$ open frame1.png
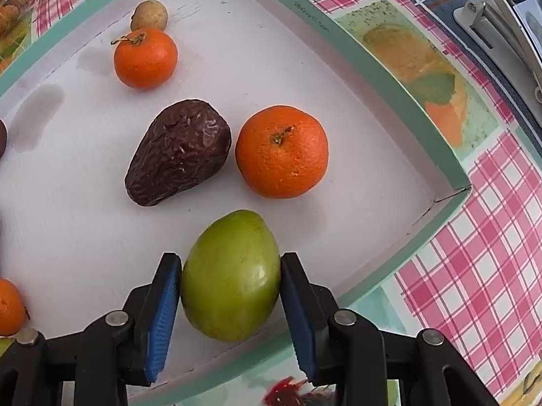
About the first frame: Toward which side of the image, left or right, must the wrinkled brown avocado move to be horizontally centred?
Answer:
right
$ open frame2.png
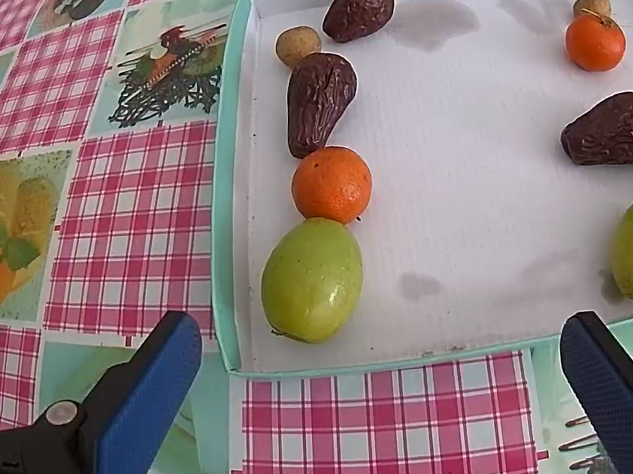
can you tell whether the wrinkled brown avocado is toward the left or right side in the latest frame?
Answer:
right
